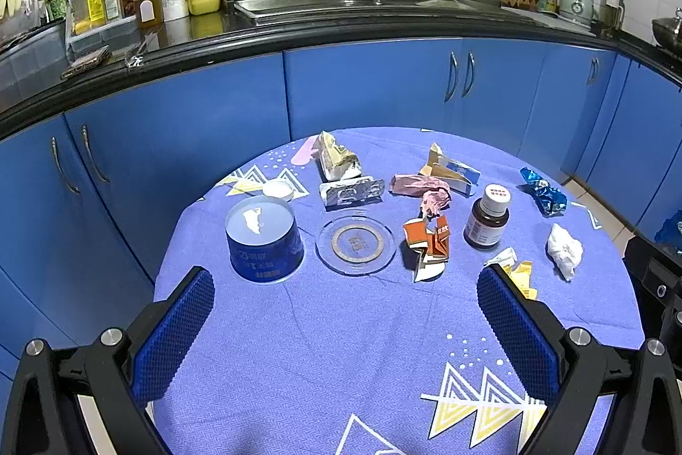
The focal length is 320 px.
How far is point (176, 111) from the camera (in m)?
0.430
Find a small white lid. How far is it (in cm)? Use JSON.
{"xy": [497, 197], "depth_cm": 30.6}
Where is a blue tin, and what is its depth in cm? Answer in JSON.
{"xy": [261, 227], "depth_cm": 29.2}
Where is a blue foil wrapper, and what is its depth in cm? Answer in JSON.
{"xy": [552, 202], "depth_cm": 37.6}
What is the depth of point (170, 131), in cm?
44.2
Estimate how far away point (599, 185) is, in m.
1.244
